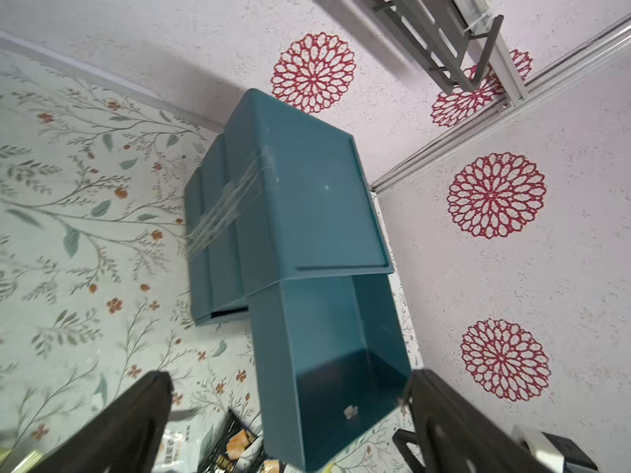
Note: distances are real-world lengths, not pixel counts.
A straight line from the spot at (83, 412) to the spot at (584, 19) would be 38.8 inches long.
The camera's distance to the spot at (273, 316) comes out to 9.4 inches.
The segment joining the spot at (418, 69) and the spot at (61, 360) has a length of 28.6 inches.
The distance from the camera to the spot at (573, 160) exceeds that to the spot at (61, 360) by 13.8 inches.
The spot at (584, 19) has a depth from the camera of 21.4 inches.
